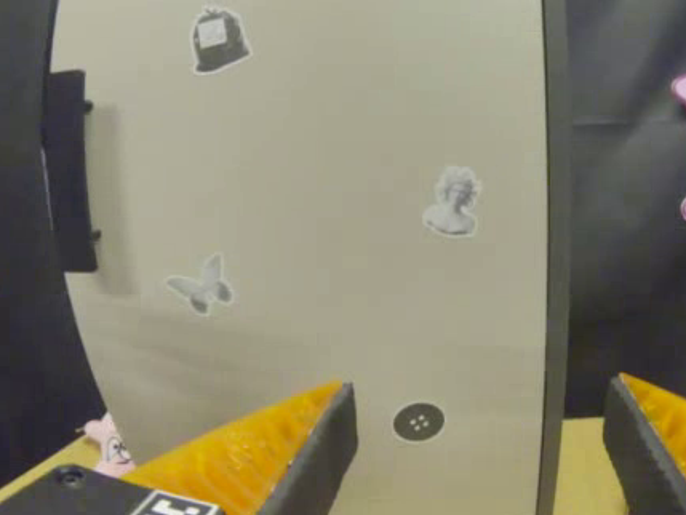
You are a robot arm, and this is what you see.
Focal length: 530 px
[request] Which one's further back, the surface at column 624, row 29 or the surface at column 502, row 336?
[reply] surface at column 624, row 29
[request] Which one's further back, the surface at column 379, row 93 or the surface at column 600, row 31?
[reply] surface at column 600, row 31
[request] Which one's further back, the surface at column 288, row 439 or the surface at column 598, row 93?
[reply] surface at column 598, row 93
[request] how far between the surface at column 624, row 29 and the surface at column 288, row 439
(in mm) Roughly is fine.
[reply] 969
